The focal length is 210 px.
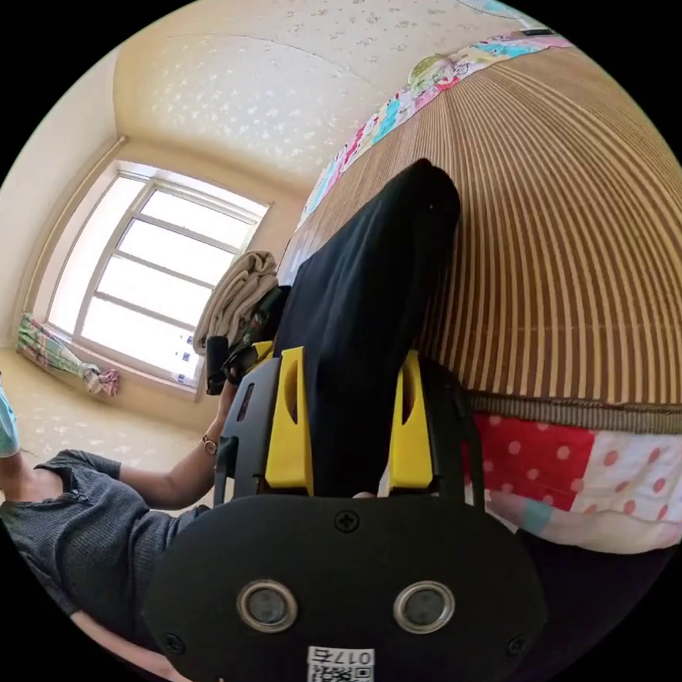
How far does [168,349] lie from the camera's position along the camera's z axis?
1.830 meters

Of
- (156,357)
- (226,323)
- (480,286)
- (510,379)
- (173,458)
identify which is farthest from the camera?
(156,357)

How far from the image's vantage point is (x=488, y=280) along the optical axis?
6.35 inches

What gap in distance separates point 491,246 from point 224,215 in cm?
287.2

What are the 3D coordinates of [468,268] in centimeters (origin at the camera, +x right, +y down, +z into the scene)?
(12.4, -7.2, 18.3)

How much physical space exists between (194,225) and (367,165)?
2.317 meters

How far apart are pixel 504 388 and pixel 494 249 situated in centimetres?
12.9

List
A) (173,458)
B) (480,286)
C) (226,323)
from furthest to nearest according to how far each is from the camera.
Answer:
(173,458), (226,323), (480,286)

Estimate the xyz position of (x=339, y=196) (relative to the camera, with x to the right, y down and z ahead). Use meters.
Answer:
(-0.013, -0.638, 0.838)

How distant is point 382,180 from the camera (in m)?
0.499

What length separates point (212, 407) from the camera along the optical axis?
192.2 cm

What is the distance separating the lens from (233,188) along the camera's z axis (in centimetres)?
195.9

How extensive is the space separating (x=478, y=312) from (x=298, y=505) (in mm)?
186

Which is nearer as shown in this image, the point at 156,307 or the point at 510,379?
the point at 510,379

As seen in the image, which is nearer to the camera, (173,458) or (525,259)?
(525,259)

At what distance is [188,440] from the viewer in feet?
5.201

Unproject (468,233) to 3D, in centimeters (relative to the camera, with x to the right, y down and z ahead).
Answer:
(13.6, -11.9, 19.3)

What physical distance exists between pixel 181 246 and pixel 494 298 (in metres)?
2.812

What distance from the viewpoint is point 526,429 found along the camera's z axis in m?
0.102

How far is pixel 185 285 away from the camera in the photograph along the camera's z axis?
1.949m

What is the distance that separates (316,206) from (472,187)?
49.77 inches

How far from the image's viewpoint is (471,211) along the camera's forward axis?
19.6 centimetres
